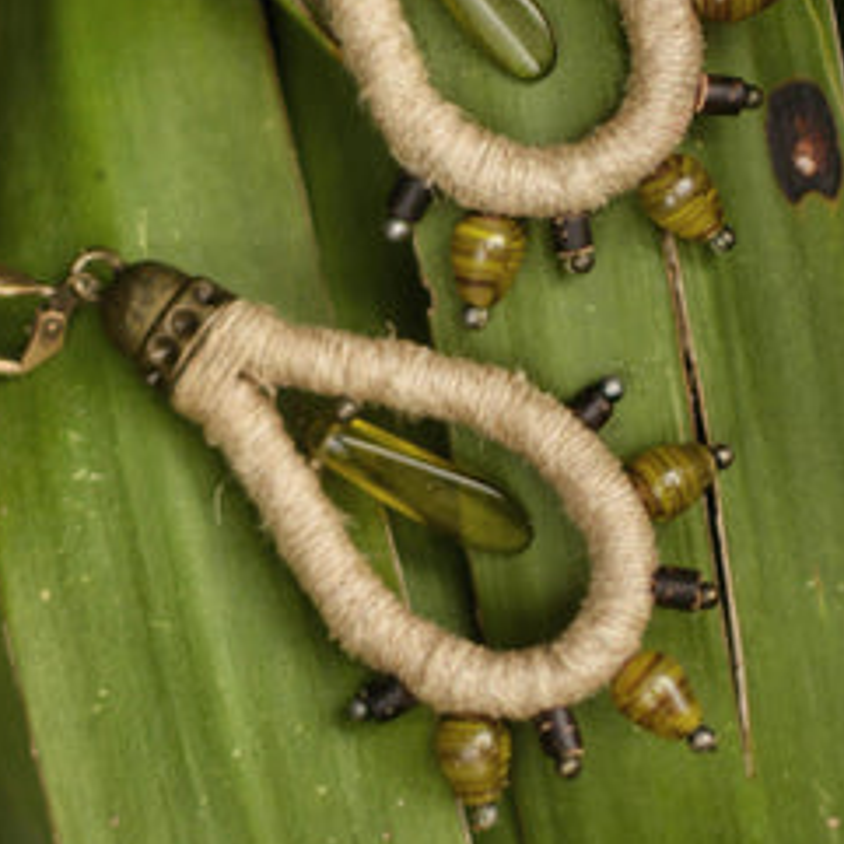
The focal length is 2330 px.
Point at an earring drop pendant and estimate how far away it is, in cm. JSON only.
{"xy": [418, 481], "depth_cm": 17.0}
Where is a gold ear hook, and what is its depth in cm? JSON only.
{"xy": [1, 288], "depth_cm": 16.7}
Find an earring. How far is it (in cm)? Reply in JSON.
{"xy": [316, 537], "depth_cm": 16.6}
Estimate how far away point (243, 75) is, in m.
0.174
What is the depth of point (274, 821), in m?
0.166
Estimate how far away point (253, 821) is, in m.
0.166
